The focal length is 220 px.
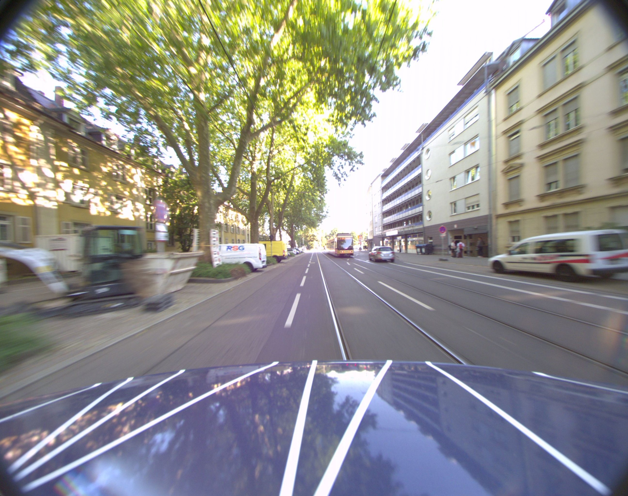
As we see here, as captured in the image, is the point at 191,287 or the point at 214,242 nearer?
the point at 191,287

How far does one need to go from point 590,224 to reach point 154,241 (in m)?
20.7

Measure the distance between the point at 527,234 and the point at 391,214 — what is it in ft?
93.9

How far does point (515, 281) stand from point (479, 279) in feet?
3.87

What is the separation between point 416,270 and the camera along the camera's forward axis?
13.2 metres

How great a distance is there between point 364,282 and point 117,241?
8.46 m

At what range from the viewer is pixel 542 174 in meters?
14.8

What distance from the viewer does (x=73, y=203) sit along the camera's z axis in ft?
53.8

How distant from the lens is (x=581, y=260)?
7.38 meters

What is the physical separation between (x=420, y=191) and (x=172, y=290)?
109ft

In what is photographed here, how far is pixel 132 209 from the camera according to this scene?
21279 mm

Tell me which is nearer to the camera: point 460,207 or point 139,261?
point 139,261

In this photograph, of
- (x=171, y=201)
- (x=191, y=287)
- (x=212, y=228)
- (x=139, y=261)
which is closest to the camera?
(x=139, y=261)

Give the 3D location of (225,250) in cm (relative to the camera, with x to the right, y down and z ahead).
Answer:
(-599, 3, 1471)

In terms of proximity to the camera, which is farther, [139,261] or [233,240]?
[233,240]

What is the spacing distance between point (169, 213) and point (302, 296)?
24.2 meters

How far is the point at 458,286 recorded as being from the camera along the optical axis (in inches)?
312

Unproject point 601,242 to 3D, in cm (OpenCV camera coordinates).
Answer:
(918, -24, 707)

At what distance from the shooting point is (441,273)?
1153cm

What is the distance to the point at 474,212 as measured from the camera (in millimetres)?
21159

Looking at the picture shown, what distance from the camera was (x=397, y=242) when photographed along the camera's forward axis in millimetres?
41481

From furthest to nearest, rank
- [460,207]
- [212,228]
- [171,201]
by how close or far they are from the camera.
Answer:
[171,201], [460,207], [212,228]

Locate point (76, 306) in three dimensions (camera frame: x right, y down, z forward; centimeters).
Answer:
(-650, 151, 601)
